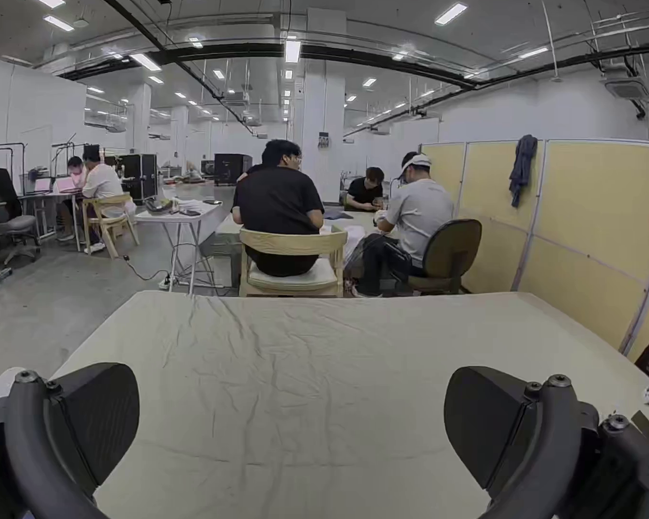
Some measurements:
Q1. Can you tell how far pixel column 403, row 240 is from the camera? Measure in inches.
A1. 66.8 inches.

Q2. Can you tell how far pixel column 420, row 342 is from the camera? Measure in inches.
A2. 34.4 inches.

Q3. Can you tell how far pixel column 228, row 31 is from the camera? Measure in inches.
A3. 176.3 inches.

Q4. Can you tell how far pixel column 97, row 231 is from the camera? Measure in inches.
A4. 94.8 inches.

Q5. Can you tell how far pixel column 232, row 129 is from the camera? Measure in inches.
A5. 284.9 inches.

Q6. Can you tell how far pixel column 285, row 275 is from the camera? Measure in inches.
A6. 55.9 inches.

